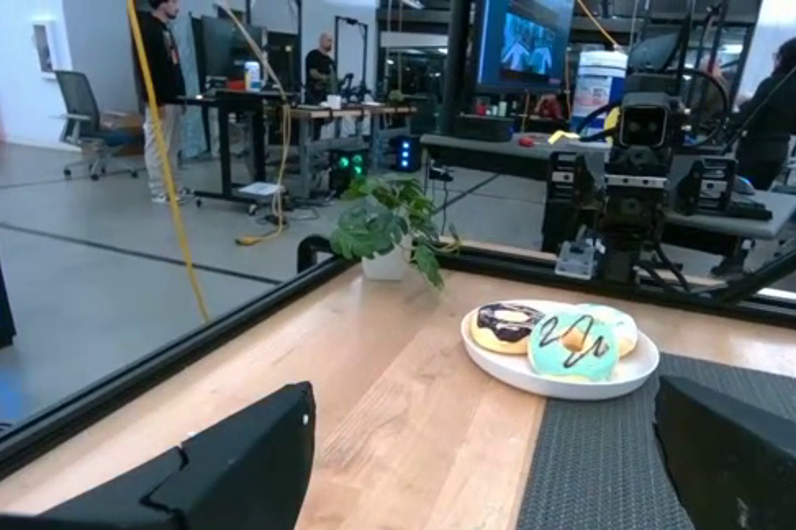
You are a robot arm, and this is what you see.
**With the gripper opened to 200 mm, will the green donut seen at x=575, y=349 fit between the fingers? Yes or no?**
Yes.

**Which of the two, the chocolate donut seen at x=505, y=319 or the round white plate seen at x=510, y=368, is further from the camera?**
chocolate donut

